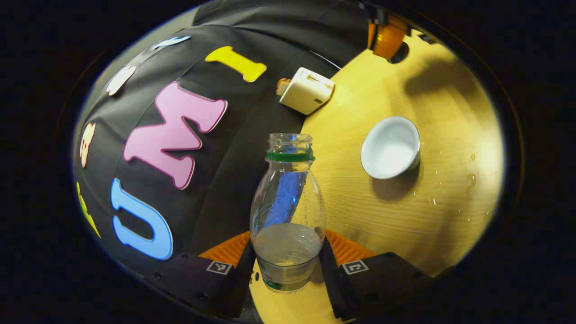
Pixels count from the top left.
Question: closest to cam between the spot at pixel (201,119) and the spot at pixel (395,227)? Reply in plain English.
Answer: Checking the spot at pixel (201,119) against the spot at pixel (395,227), the one with less depth is the spot at pixel (395,227).

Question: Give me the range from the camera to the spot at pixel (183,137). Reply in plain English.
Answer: In this image, the depth of the spot at pixel (183,137) is roughly 370 mm.

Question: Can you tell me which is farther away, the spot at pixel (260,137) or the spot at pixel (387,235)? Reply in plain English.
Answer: Between the spot at pixel (260,137) and the spot at pixel (387,235), the more distant from the lens is the spot at pixel (260,137).

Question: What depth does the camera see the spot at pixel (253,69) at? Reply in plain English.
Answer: Seen from the camera, the spot at pixel (253,69) lies at a depth of 470 mm.

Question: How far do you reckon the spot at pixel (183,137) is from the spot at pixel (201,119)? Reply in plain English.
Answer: Going straight from the spot at pixel (183,137) to the spot at pixel (201,119) covers 91 mm.

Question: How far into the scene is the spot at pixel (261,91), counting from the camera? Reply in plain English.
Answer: Along the camera's viewing axis, the spot at pixel (261,91) is 507 mm out.

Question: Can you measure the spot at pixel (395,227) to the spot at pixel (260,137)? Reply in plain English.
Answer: As the crow flies, the spot at pixel (395,227) to the spot at pixel (260,137) is 491 mm.

